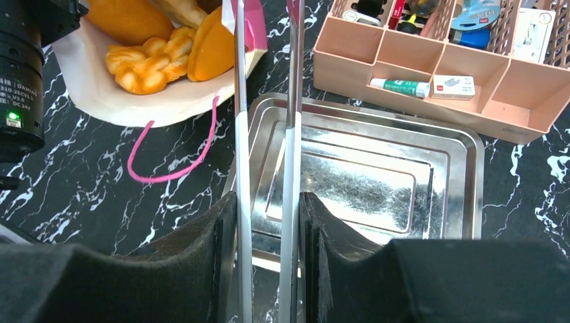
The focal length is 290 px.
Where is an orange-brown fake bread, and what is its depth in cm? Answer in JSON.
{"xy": [145, 66], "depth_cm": 38.0}
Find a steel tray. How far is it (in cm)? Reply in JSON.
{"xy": [392, 165], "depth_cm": 42.2}
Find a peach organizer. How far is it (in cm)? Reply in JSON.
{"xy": [515, 107], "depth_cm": 43.4}
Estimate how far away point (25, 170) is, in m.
0.467
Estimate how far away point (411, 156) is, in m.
0.424
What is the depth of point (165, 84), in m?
0.391
